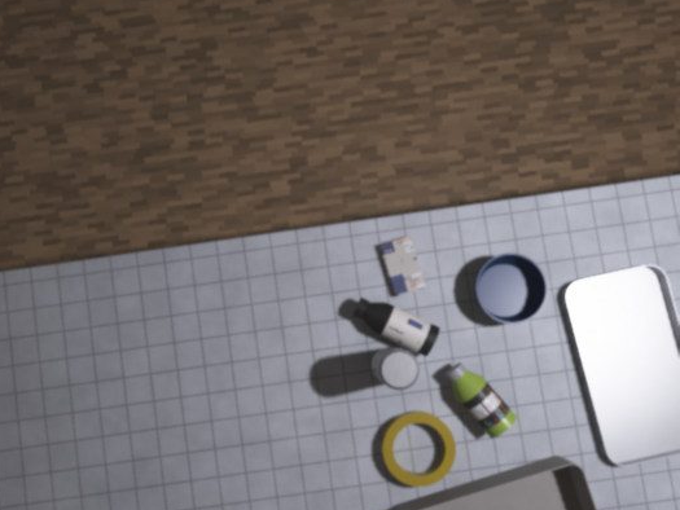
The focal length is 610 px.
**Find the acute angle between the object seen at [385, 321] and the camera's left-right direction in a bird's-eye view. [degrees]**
roughly 25 degrees

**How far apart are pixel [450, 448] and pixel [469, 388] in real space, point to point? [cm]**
roughly 9.4 cm

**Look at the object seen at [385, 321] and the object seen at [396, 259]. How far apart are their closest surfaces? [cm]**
roughly 1.7 cm

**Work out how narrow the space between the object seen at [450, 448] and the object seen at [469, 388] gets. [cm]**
roughly 3.7 cm

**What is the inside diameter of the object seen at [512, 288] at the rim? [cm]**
roughly 9.8 cm

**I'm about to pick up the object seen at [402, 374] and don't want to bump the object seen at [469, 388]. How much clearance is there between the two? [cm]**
roughly 5.5 cm

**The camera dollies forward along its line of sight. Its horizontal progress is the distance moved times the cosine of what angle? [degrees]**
roughly 82 degrees

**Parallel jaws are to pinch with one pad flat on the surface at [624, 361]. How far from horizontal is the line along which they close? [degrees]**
roughly 90 degrees

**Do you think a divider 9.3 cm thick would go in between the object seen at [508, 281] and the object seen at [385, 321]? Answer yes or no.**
no

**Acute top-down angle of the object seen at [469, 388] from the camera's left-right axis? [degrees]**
roughly 49 degrees

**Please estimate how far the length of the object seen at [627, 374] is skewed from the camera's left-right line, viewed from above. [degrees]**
roughly 77 degrees

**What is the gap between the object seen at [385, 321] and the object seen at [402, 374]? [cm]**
roughly 0.8 cm

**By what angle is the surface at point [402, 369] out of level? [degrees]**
roughly 0 degrees

